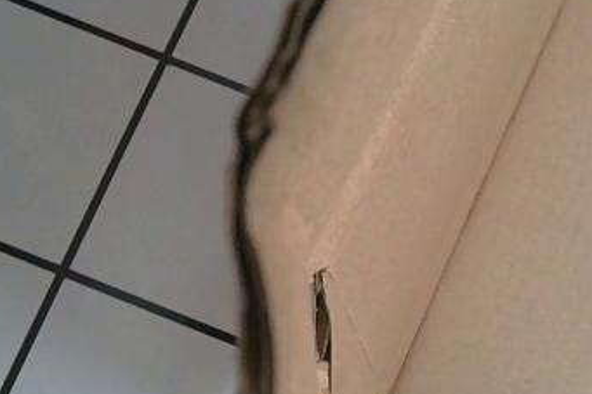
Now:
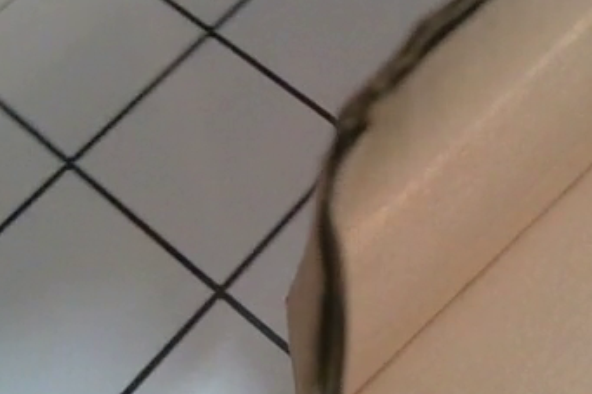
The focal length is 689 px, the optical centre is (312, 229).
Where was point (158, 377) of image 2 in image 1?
[24, 384]
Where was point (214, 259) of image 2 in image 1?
[44, 238]
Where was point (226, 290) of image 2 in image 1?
[69, 267]
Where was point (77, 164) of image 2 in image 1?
out of view
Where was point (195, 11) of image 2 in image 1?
out of view
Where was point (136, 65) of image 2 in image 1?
out of view
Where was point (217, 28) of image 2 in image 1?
out of view
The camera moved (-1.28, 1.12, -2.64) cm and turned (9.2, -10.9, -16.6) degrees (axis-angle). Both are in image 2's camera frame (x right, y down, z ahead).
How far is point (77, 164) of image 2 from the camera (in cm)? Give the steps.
In image 1: out of view, so can't triangulate
Depth by eye ~ 33.3 cm
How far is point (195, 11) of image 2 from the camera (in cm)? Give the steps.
In image 1: out of view, so can't triangulate
Depth by eye ~ 36.4 cm
